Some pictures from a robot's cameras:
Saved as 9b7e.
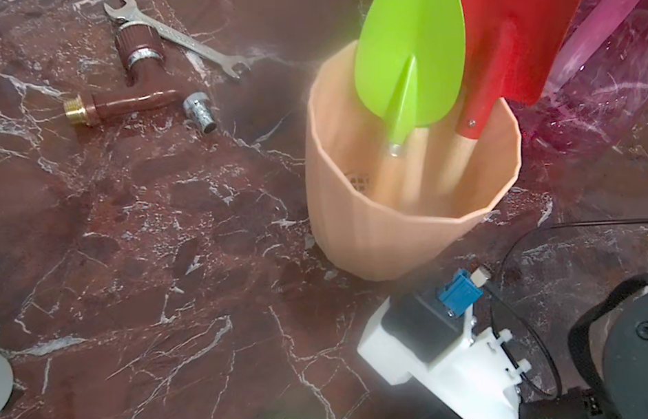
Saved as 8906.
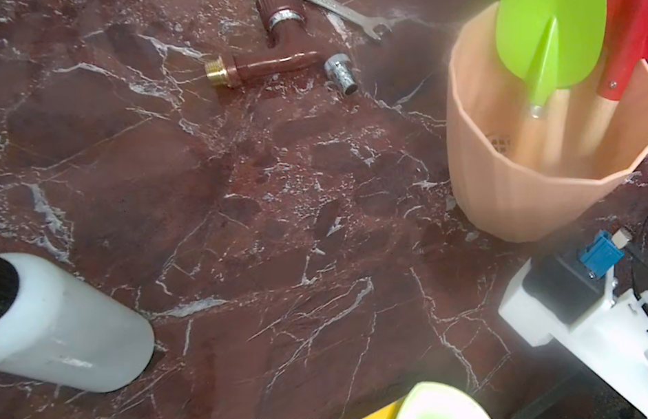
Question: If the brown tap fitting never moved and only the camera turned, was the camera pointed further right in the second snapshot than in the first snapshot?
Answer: no

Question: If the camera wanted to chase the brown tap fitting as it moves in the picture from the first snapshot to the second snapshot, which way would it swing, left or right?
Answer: right

